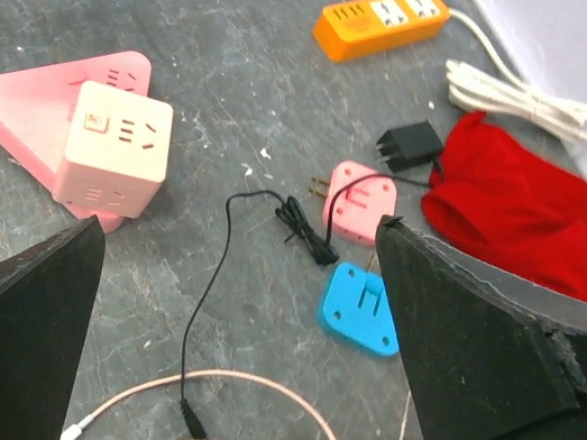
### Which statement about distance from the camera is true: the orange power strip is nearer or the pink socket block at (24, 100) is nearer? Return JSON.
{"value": "the pink socket block is nearer"}

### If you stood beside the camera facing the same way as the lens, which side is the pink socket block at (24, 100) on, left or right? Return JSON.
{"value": "left"}

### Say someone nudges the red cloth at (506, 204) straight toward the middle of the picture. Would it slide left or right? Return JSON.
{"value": "left"}

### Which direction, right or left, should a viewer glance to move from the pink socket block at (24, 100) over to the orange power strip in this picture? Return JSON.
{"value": "right"}

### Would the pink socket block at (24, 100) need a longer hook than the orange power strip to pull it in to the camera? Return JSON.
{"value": "no"}

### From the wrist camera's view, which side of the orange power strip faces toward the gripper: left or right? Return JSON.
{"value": "left"}

